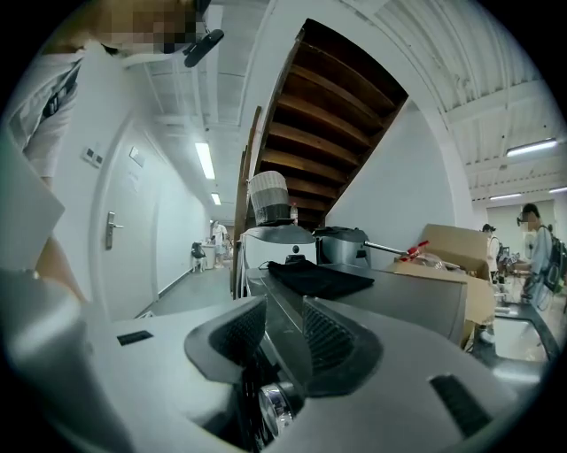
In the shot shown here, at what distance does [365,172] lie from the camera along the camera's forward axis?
4.800ft

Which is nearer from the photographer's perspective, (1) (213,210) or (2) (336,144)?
(2) (336,144)

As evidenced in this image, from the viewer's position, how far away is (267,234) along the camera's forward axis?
0.877 m

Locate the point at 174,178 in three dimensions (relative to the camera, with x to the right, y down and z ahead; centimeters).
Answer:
(-195.3, -89.7, 190.2)

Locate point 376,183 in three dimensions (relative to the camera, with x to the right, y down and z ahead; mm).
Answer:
(1093, -534, 1356)

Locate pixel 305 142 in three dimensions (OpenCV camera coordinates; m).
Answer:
(0.211, -0.846, 1.176)

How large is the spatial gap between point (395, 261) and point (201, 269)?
404.1 centimetres

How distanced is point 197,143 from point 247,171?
32.64 inches

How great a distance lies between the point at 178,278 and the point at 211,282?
0.701 meters

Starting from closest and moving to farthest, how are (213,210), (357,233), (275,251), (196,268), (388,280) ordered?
(388,280) < (275,251) < (357,233) < (196,268) < (213,210)

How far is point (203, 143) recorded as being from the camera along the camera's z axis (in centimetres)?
148.6

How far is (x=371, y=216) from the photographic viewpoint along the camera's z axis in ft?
4.711

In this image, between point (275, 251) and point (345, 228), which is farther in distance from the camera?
point (345, 228)

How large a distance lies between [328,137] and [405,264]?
138.9 cm

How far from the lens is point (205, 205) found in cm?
378.2

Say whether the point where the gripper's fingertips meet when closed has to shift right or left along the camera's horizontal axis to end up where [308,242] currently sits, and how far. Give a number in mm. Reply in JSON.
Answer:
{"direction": "right", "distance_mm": 188}

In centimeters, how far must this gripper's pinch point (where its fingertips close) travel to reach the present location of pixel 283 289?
25.2

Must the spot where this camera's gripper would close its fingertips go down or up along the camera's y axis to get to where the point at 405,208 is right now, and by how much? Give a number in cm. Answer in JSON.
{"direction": "up", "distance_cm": 25.9}

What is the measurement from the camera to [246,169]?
1.743m

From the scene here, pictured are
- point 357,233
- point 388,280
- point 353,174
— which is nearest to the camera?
point 388,280

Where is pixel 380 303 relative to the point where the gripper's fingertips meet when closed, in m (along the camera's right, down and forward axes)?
(0.212, 0.106, 0.118)

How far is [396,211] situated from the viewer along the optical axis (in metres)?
1.167

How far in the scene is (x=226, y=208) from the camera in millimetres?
3956

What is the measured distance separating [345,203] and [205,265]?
389.7 cm

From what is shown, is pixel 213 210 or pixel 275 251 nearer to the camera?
pixel 275 251

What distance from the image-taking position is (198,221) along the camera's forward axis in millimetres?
3788

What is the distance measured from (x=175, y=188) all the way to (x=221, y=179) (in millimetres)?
1220
